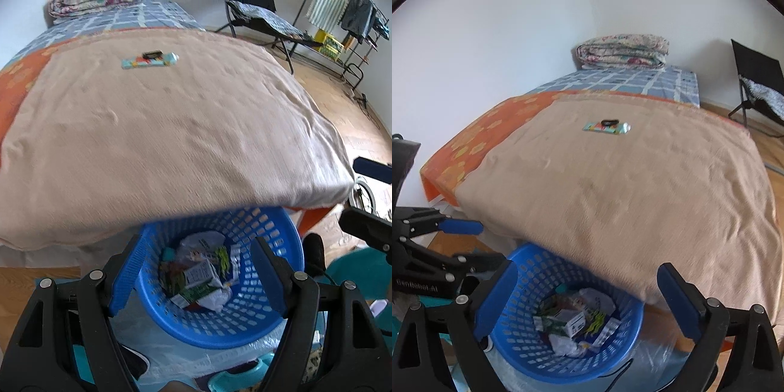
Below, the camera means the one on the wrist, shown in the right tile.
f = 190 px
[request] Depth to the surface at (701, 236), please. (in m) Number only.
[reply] 0.216
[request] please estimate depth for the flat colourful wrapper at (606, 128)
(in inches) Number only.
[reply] 15.9
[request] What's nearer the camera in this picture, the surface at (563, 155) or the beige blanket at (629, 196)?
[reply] beige blanket at (629, 196)
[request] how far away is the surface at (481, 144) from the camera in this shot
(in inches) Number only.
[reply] 20.4
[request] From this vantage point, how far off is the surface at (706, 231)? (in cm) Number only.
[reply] 21.9
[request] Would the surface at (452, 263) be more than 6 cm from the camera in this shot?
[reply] Yes
